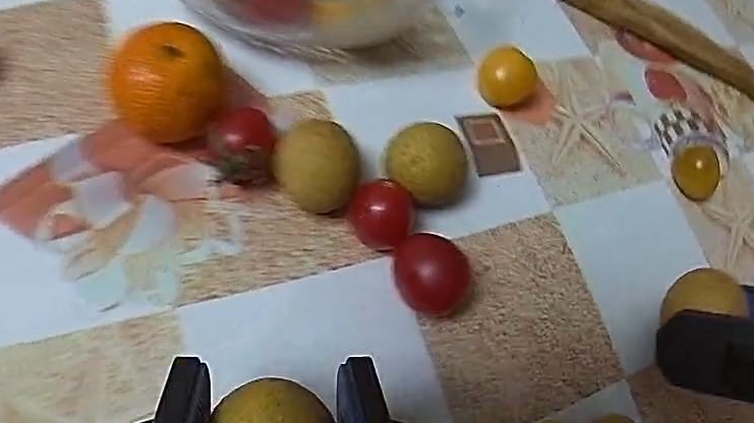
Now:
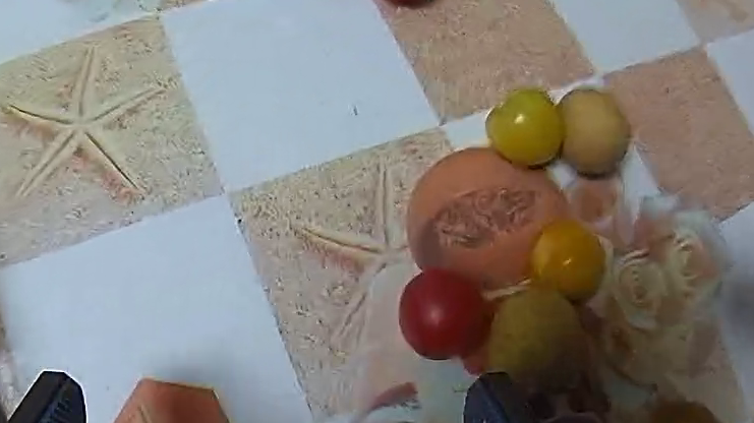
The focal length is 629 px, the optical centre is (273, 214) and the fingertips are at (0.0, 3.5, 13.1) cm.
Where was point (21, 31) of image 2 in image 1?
[20, 309]
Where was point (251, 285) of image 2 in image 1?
out of view
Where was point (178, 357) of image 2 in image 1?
out of view
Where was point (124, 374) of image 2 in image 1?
out of view
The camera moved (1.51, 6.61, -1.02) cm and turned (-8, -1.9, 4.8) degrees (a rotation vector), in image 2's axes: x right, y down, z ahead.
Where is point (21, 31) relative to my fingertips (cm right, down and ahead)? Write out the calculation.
Same point in image 1: (20, 309)
Lens distortion: too large to triangulate
Depth by eye ≈ 17.9 cm
Right of the camera ≈ -7.8 cm
Down from the camera ≈ -5.7 cm
Offset = (right, down, depth) - fingertips = (-7.8, -5.7, 17.9) - (0.0, 3.5, 13.1) = (-7.8, -9.2, 4.8) cm
If I closed now, would that point be between the fingertips? no
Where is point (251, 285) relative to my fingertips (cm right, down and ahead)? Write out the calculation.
Same point in image 1: out of view, so can't triangulate
Depth by eye ≈ 15.8 cm
Right of the camera = (x - centre x) · depth / focal length = (251 - 273) · 15.8 / 629 = -0.6 cm
Down from the camera = (y - centre y) · depth / focal length = (285 - 214) · 15.8 / 629 = 1.8 cm
Offset = (right, down, depth) - fingertips = (-0.6, 1.8, 15.8) - (0.0, 3.5, 13.1) = (-0.6, -1.7, 2.7) cm
If I closed now, would that point be between the fingertips? no
